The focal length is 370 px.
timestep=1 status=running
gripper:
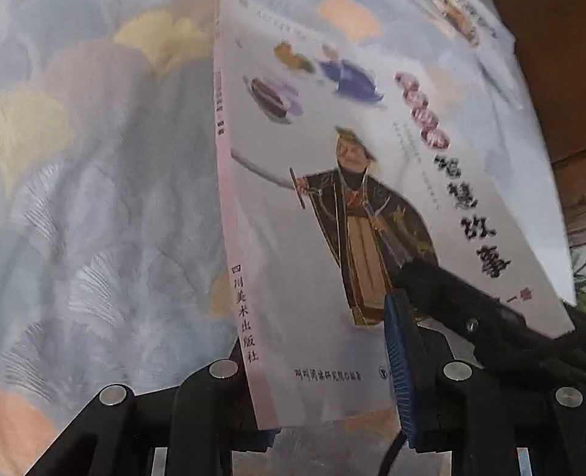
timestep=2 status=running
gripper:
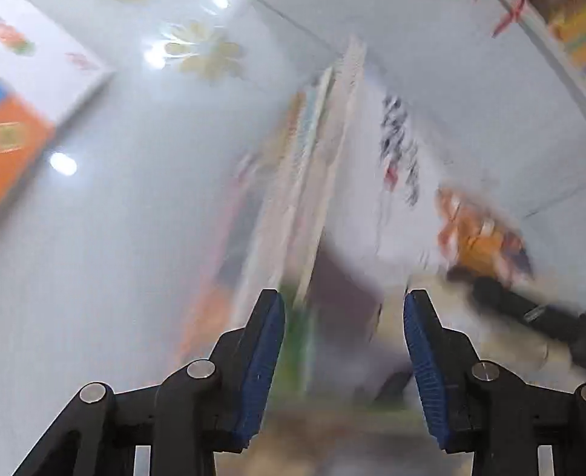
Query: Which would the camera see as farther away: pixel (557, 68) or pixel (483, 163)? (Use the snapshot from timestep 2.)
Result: pixel (483, 163)
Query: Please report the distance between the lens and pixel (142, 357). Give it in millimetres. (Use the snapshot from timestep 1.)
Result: 139
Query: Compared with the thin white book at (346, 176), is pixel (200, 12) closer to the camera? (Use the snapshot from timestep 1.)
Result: no
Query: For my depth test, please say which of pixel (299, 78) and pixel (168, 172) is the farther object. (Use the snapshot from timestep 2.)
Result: pixel (299, 78)
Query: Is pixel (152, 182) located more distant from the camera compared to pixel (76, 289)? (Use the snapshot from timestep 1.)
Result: yes
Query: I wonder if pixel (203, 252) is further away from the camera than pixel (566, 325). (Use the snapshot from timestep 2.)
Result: yes
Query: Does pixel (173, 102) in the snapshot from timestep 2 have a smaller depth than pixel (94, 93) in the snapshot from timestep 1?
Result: no
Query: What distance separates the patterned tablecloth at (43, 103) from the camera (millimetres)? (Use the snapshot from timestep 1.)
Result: 135
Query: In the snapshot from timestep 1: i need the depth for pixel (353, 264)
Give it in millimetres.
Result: 130
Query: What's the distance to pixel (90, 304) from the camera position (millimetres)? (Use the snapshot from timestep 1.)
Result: 133
